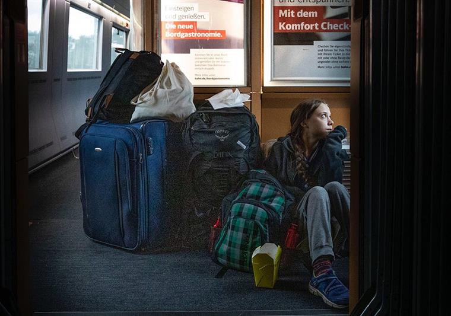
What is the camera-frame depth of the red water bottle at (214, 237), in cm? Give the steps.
Edges: (219, 217), (209, 251)
Actual size across the line of sight ≈ 20.0 cm
Size in the image = √((219 − 209)² + (251 − 217)²) = 35 px
Focal length ≈ 620 px
Depth = focal length × actual size / size in the image = 620 × 20.0 / 35 = 354.3 cm
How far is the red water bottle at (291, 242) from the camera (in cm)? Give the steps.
Edges: (294, 223), (284, 266)
Actual size across the line of sight ≈ 24.1 cm
Size in the image = √((294 − 284)² + (266 − 223)²) = 44 px
Depth = focal length × actual size / size in the image = 620 × 24.1 / 44 = 339.6 cm
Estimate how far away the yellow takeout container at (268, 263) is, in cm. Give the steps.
Edges: (268, 243), (261, 287)
Actual size across the line of sight ≈ 23.6 cm
Size in the image = √((268 − 261)² + (287 − 243)²) = 45 px
Depth = focal length × actual size / size in the image = 620 × 23.6 / 45 = 325.2 cm
